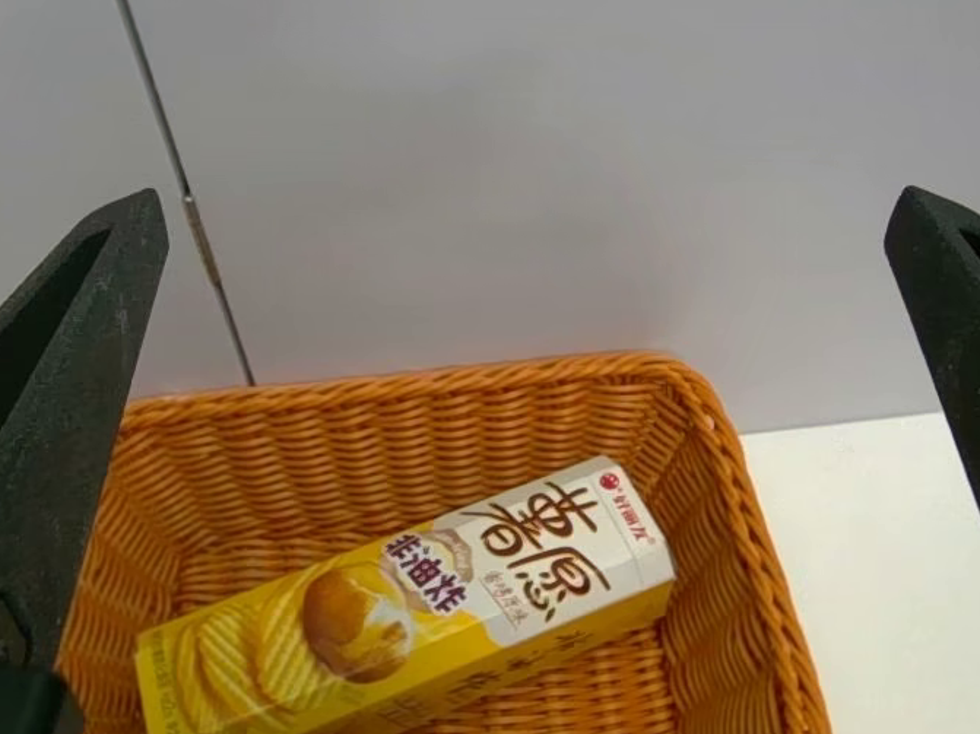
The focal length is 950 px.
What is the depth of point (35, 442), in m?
0.080
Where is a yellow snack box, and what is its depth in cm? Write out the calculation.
Location: (307, 667)
Edge pixels: (147, 730), (659, 532)
Span in the image = sqrt((659 - 147)^2 + (730 - 532)^2) = 549 px
True span: about 21.4 cm
Distance = focal length * true span / span in the image = 950 * 21.4 / 549 = 37.0 cm
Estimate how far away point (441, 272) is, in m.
0.403
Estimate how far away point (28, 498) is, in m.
0.079
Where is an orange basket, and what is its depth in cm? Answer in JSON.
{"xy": [268, 474], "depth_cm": 45.9}
